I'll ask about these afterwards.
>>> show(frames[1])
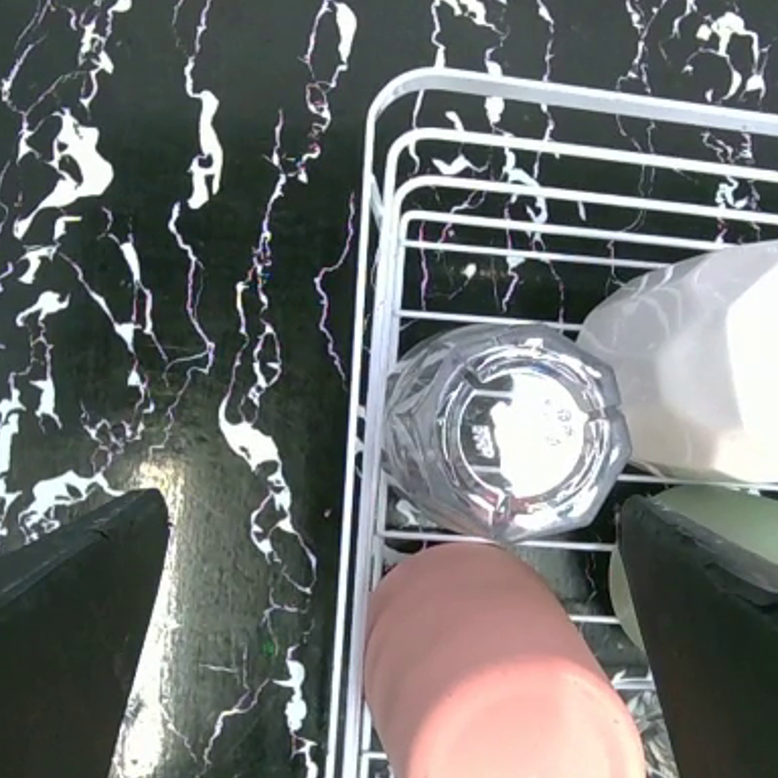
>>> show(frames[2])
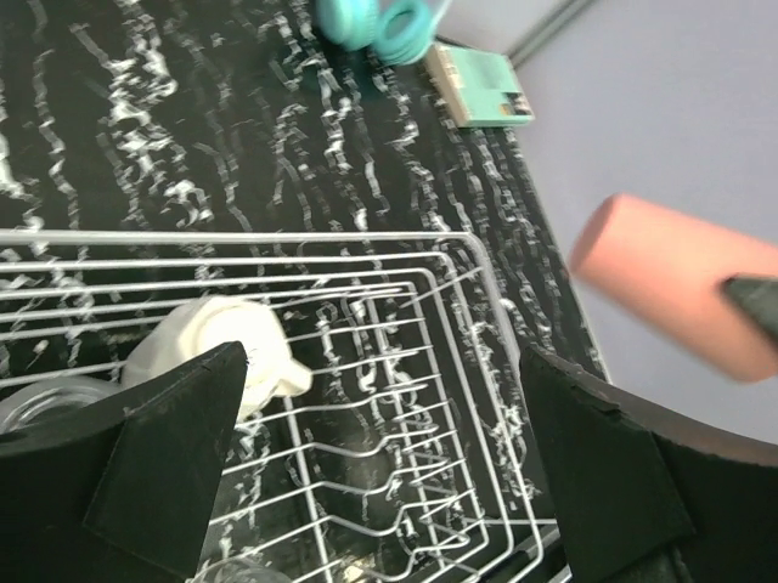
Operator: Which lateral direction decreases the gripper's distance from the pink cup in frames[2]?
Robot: right
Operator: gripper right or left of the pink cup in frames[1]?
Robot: left
